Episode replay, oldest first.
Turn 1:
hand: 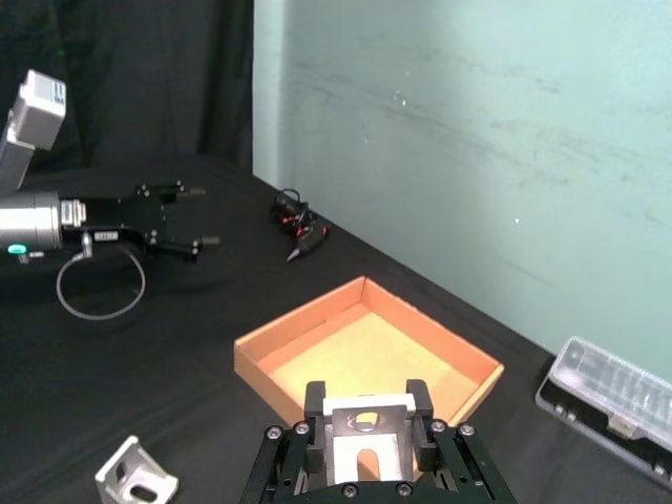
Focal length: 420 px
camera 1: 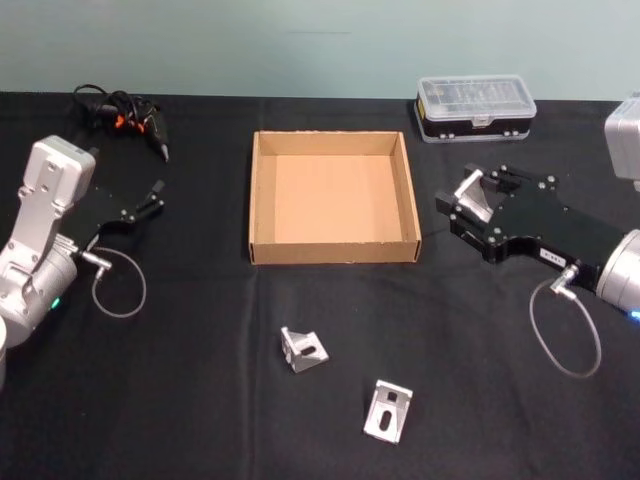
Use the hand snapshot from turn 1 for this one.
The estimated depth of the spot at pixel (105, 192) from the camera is 28.2 inches.
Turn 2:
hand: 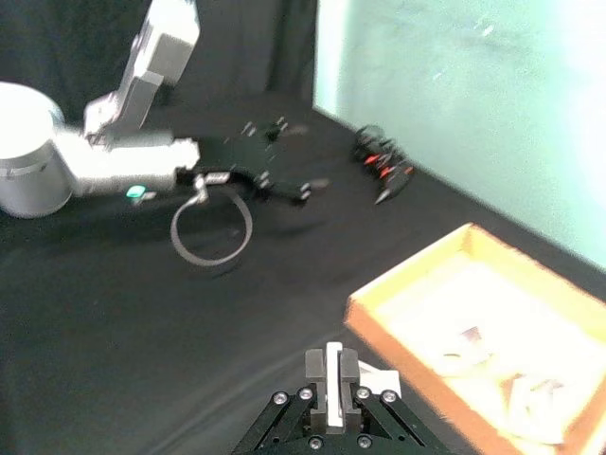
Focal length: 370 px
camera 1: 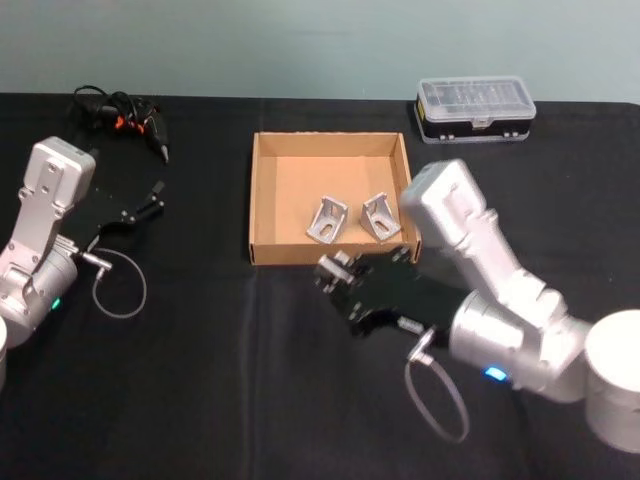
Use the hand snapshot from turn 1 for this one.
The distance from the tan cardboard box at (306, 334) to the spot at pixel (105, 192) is 18.8 inches.
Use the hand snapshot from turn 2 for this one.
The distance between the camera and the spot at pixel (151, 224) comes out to 17.7 inches.
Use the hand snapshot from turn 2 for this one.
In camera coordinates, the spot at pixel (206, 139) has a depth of 14.1 inches.
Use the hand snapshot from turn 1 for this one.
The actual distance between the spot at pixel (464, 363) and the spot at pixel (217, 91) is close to 33.7 inches.
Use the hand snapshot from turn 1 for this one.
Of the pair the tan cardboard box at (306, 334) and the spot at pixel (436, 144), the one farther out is the spot at pixel (436, 144).
